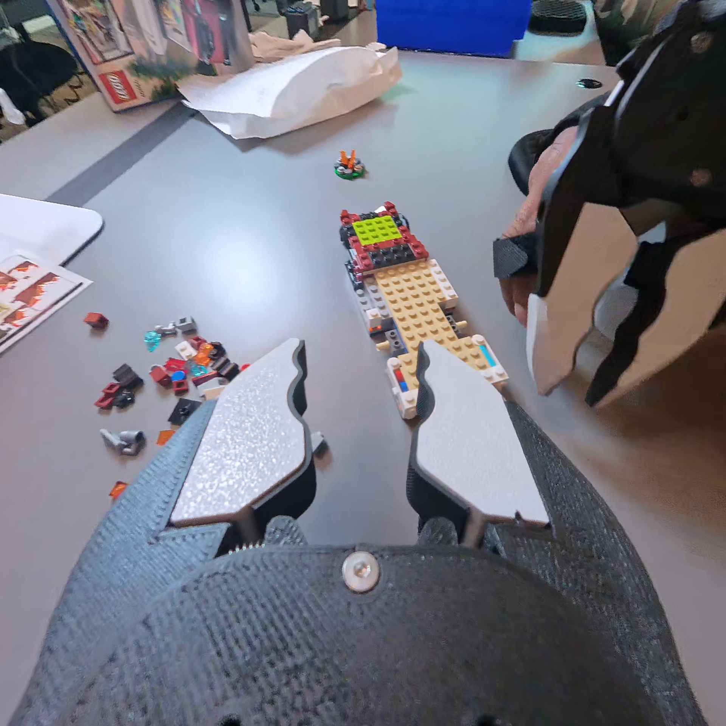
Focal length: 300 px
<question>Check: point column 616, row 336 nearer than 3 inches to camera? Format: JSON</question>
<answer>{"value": false}</answer>
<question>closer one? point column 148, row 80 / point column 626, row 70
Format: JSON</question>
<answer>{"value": "point column 626, row 70"}</answer>
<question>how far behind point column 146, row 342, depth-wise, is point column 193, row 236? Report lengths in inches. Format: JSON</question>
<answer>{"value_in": 2.4}</answer>
